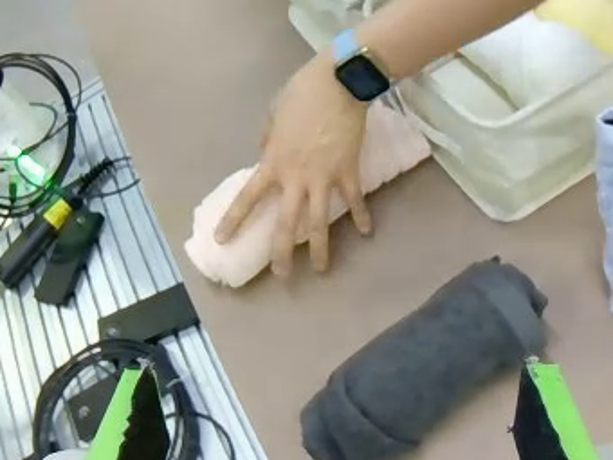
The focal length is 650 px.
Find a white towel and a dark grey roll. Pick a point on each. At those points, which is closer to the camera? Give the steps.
White towel: at (395, 147), depth ≈ 61.8 cm
Dark grey roll: at (384, 399), depth ≈ 45.0 cm
Compare the depths: 45.0 < 61.8
Closer to the camera: dark grey roll
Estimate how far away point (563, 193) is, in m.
0.587
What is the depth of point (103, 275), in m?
0.866
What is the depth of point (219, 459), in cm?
67.7
